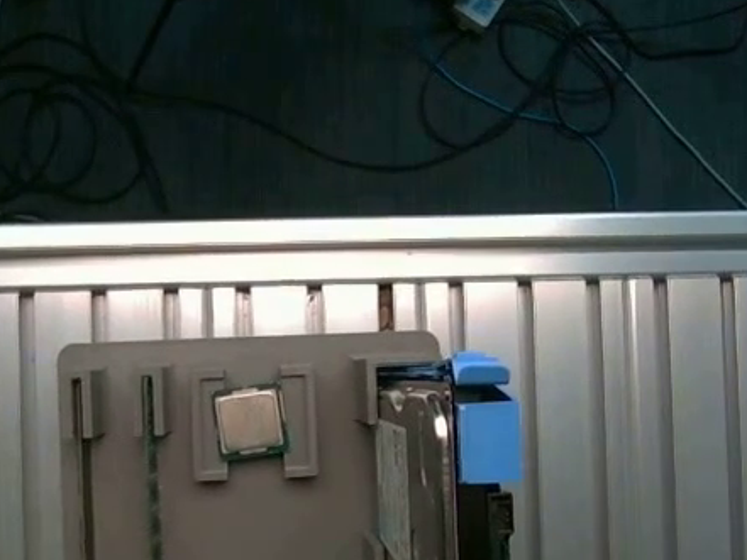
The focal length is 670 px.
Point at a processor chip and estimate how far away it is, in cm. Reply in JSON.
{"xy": [251, 427], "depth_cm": 35.2}
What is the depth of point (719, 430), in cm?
38.2
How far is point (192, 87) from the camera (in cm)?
121.7
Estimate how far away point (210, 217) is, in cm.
121.1
